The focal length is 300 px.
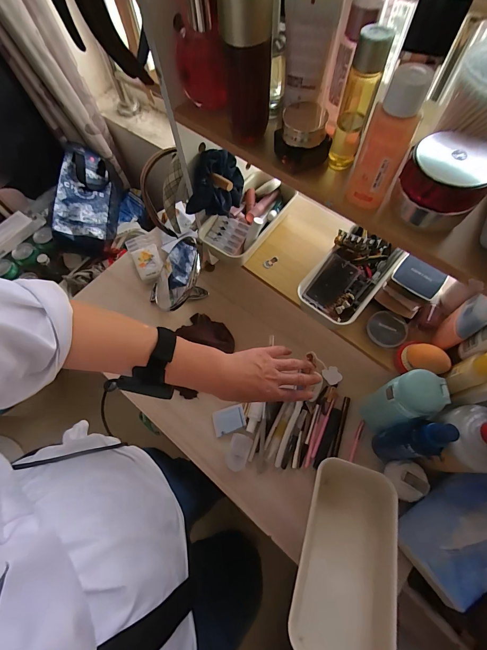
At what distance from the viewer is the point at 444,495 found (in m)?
0.43

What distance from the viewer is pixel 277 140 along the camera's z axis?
0.32m

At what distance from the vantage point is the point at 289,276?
20.85 inches

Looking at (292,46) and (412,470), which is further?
(412,470)

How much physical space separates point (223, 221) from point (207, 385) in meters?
0.31

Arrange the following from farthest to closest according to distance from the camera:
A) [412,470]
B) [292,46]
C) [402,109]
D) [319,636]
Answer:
1. [412,470]
2. [319,636]
3. [292,46]
4. [402,109]

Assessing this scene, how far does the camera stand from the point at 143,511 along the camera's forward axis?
1.118 feet

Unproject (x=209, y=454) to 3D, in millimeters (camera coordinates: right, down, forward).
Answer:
(-57, 221, 507)

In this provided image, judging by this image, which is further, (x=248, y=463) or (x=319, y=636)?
(x=248, y=463)

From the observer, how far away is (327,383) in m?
0.54

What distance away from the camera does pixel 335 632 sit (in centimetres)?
32.4

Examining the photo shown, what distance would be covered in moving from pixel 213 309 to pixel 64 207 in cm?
49.5

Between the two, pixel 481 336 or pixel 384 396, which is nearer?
pixel 481 336

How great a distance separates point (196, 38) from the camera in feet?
1.03

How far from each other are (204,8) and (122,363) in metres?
0.40

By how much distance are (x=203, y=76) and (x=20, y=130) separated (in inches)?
48.80

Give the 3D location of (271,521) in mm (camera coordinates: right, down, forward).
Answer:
(44, 303, 458)

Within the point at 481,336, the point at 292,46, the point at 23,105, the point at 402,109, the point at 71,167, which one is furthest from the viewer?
the point at 23,105

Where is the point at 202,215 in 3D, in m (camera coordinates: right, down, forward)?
(-0.073, -0.194, 0.530)

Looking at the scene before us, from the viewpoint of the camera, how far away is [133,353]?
0.33m

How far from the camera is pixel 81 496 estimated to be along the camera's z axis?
1.017 feet

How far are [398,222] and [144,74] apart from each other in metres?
0.33

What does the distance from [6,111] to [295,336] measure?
1.35 m
